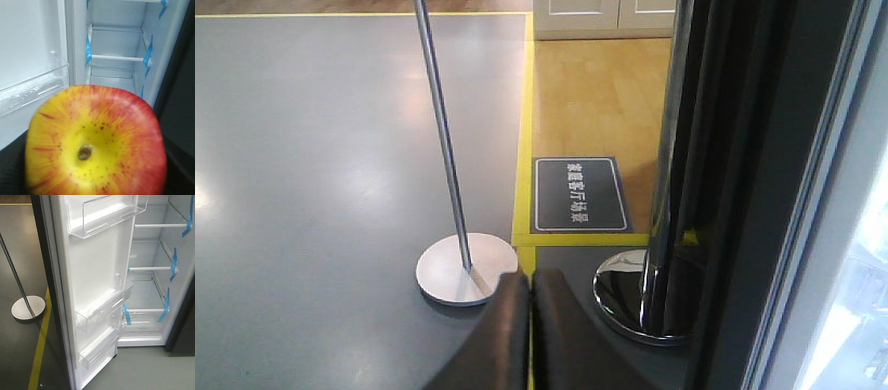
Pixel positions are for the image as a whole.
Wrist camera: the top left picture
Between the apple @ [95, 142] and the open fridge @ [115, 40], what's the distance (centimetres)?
Approx. 117.8 centimetres.
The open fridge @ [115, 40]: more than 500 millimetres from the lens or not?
Yes.
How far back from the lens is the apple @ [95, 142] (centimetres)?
Approx. 8.6 centimetres.
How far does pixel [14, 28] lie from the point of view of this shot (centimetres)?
Approx. 50.7 centimetres.
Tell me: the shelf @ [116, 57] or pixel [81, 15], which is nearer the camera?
Pixel [81, 15].
